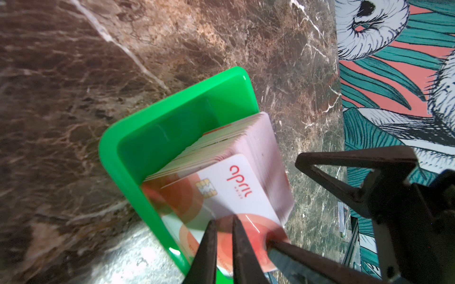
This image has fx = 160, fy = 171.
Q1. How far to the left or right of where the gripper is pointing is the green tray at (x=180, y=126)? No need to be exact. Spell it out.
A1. three centimetres left

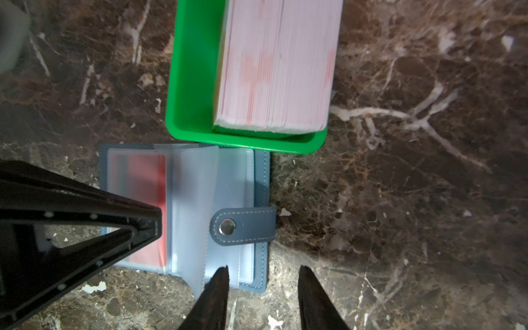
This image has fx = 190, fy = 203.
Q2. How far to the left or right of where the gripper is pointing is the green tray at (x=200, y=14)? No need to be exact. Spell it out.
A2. four centimetres left

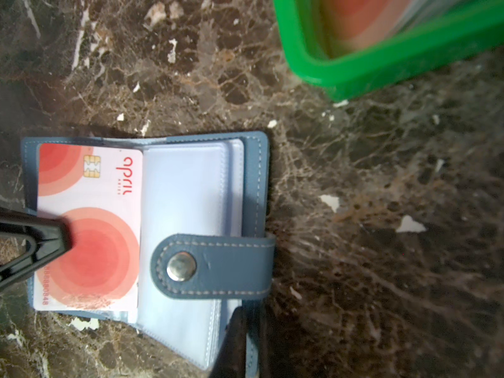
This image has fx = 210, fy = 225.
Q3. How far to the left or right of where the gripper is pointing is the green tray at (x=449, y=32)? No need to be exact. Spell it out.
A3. four centimetres right

